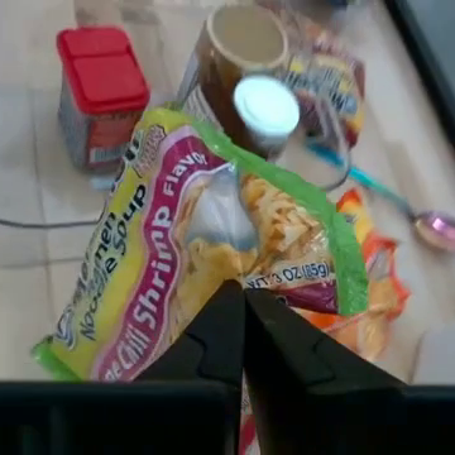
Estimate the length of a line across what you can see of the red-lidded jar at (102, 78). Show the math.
True size ≈ 10.5 cm
Edge pixels: (101, 26), (106, 174)
Size in the image = √((106 − 101)² + (174 − 26)²) = 148 px
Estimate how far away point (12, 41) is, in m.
0.349
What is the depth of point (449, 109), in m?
0.480
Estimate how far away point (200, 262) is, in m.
0.119
